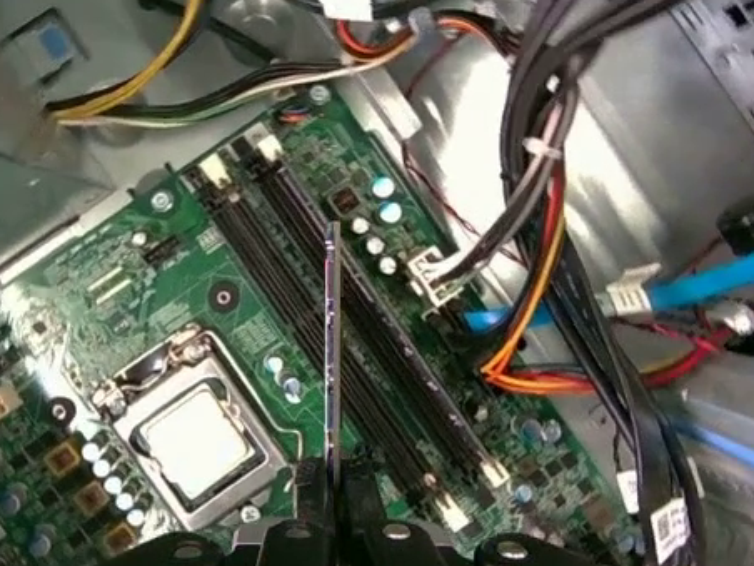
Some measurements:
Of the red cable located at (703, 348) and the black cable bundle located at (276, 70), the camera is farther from the black cable bundle.
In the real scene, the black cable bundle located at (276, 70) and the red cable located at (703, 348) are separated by 169 millimetres, point to point.
